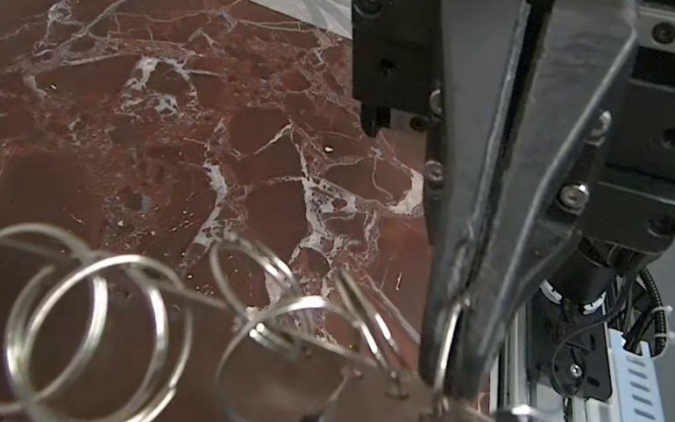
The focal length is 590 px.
Q: Is it the case that the spot at x=533, y=64 is closer to the camera than the spot at x=180, y=124?
(A) Yes
(B) No
A: (A) Yes
Q: Is it the case that the spot at x=512, y=286 is closer to the camera than the spot at x=205, y=89?
(A) Yes
(B) No
A: (A) Yes
Q: Is it the case that the spot at x=647, y=6 is closer to the camera than the spot at x=590, y=204?
(A) No
(B) Yes
A: (B) Yes
Q: What is the distance between the camera and the spot at x=159, y=171?
(A) 87.5 cm
(B) 52.4 cm
A: (B) 52.4 cm
